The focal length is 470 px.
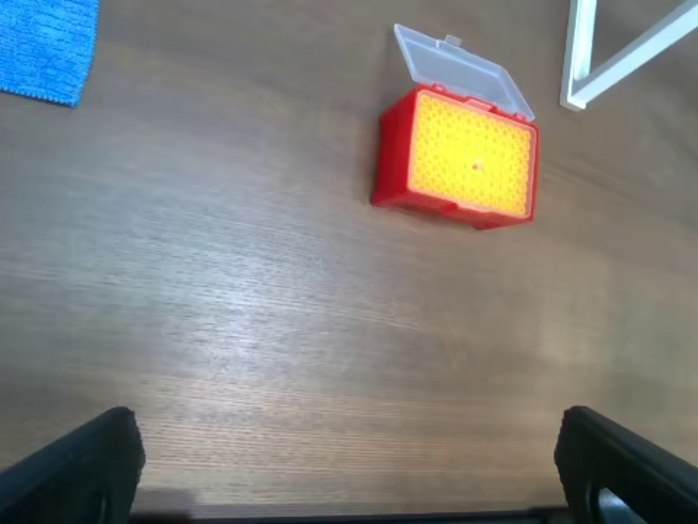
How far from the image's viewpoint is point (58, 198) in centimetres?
29.9

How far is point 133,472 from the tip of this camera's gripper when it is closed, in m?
0.044

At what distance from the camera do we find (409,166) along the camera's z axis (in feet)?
1.138

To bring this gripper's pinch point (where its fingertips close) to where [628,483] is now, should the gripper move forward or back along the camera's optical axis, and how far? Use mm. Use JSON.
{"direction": "back", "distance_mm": 27}

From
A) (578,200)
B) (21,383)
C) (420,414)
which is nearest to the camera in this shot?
(21,383)

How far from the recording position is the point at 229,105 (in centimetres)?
35.2

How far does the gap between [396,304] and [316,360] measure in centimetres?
8.4

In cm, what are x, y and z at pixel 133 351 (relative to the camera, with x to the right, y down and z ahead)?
(-14.5, 6.0, 31.3)

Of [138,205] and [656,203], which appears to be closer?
[138,205]

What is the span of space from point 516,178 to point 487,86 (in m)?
0.123

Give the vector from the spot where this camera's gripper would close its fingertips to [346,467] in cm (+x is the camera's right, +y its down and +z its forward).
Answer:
(0.0, 12.8, 27.9)

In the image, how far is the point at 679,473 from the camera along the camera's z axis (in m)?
0.065

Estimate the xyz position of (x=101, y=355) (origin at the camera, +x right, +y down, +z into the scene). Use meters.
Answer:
(-0.162, 0.061, 0.304)

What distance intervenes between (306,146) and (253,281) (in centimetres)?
11.6

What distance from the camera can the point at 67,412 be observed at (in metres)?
0.294

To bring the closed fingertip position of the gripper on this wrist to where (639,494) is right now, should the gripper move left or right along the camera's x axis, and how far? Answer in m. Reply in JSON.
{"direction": "right", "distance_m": 0.042}

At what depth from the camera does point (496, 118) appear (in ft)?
1.267

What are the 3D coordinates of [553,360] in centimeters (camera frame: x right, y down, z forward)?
(20.7, 10.0, 48.1)

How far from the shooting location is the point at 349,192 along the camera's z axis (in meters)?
0.391

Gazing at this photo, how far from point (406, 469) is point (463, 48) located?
38.9 centimetres

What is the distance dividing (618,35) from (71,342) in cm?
64.3

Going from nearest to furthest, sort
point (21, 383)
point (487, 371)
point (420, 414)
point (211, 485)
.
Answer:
1. point (21, 383)
2. point (211, 485)
3. point (420, 414)
4. point (487, 371)

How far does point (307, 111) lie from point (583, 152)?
1.056 ft

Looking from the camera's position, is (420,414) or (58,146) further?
(420,414)

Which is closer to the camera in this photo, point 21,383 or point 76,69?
point 21,383

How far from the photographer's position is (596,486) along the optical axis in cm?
7.6

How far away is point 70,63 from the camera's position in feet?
1.002
